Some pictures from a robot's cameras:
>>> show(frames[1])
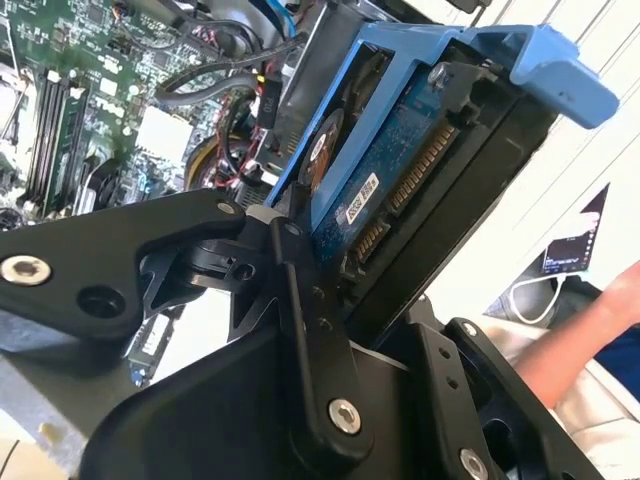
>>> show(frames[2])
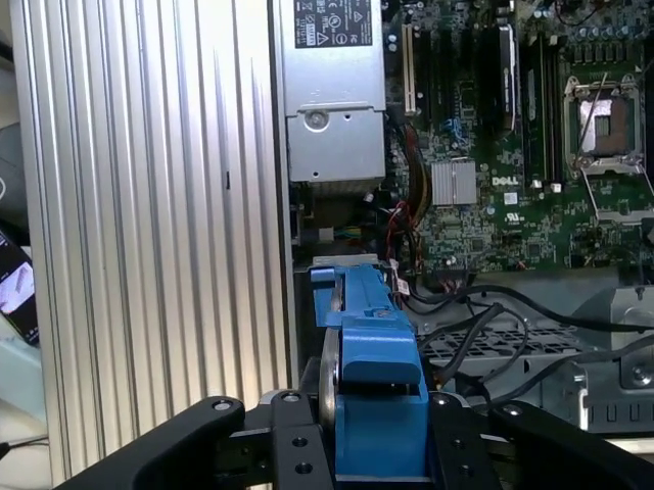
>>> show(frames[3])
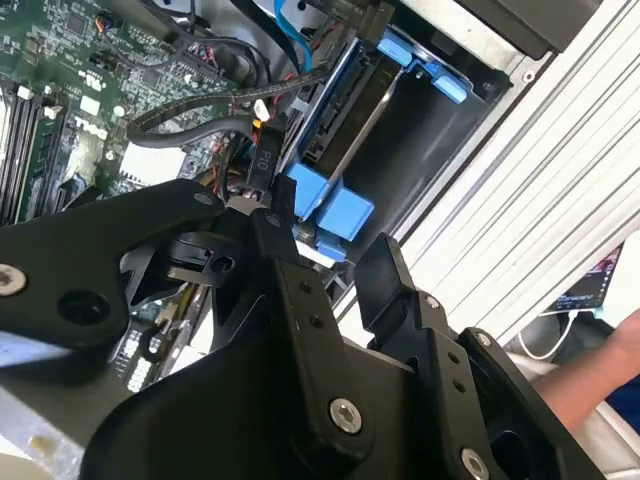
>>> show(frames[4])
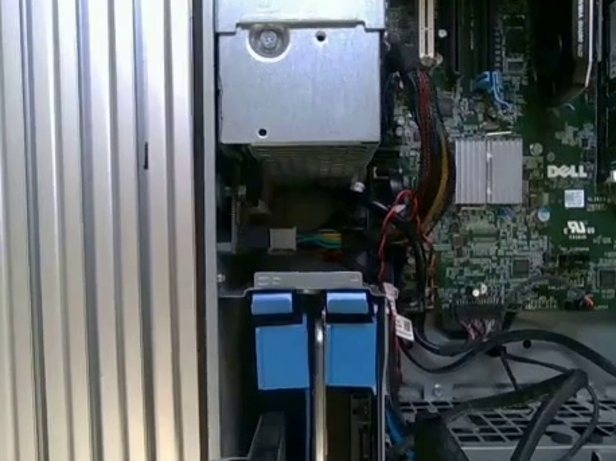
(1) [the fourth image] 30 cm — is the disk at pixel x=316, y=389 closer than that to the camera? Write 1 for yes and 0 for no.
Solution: 1
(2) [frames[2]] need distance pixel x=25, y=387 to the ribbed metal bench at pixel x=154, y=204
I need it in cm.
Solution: 31.7
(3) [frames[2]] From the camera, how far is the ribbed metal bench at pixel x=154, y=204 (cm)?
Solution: 43.3
